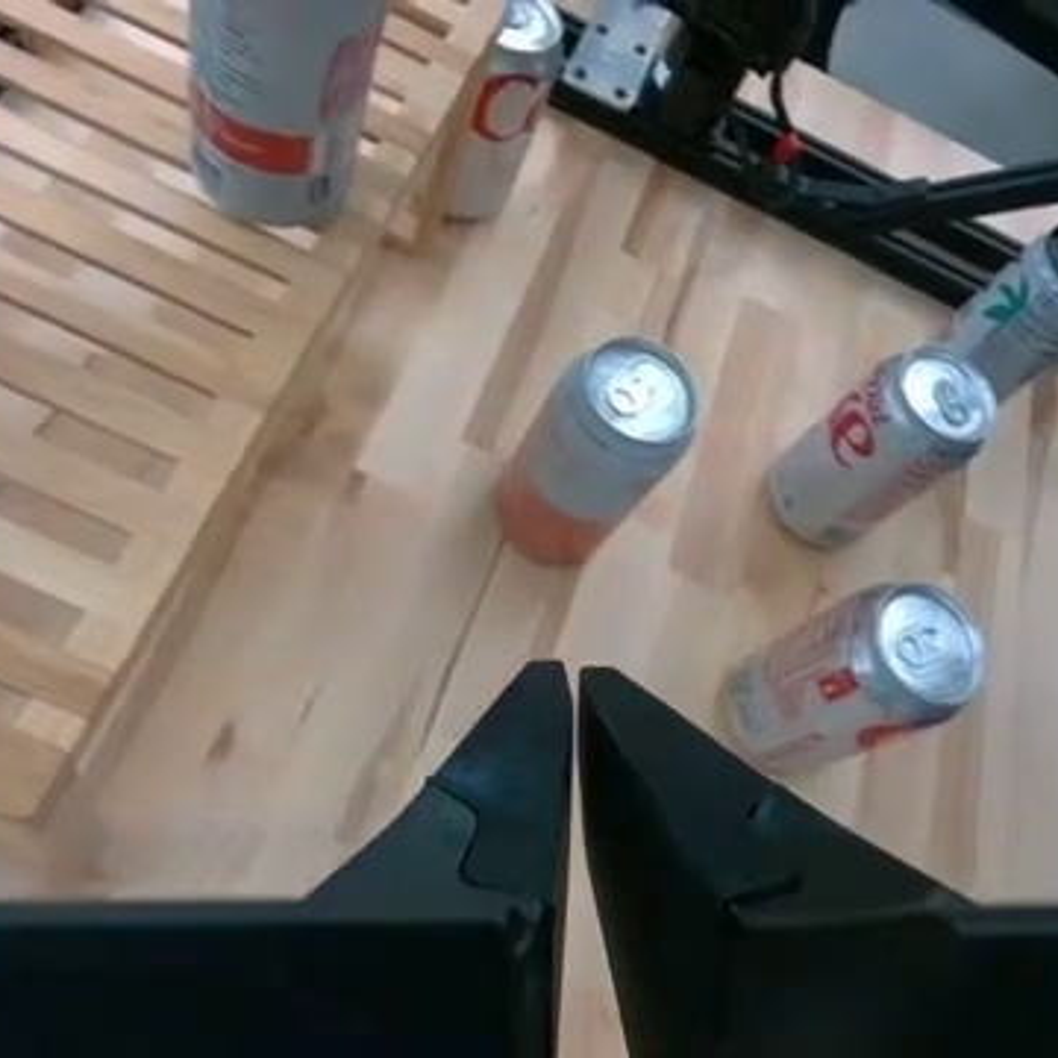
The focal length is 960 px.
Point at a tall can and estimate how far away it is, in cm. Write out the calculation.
Pixel: (900, 436)
Endpoints: (776, 513), (980, 374)
Apparent size = √((980 − 776)² + (513 − 374)²) = 247 px
True size ≈ 12.7 cm
Distance from the camera = focal length × true size ÷ apparent size = 960 × 12.7 ÷ 247 = 49.4 cm
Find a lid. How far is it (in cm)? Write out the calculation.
Pixel: (933, 648)
Endpoints: (884, 599), (978, 693)
Apparent size = √((978 − 884)² + (693 − 599)²) = 133 px
True size ≈ 5.3 cm
Distance from the camera = focal length × true size ÷ apparent size = 960 × 5.3 ÷ 133 = 38.3 cm
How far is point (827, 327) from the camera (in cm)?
63.2
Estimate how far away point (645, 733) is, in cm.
8.5
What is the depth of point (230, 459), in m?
0.293
